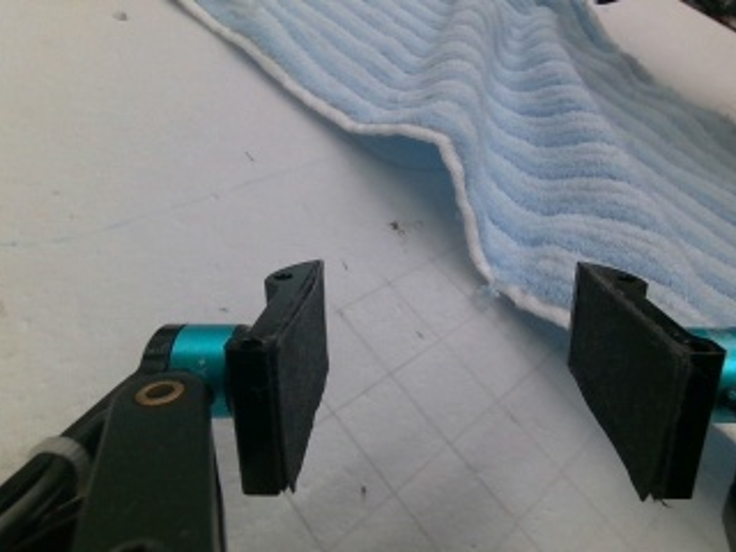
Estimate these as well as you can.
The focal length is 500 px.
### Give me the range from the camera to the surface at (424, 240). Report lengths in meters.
0.173

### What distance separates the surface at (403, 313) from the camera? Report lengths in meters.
0.150

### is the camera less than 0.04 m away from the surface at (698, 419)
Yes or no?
No.

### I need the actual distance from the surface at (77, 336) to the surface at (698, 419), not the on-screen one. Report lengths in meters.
0.130

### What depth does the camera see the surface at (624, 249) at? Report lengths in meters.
0.177

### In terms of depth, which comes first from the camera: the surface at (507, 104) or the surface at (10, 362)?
surface at (10, 362)

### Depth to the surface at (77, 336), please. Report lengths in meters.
0.124

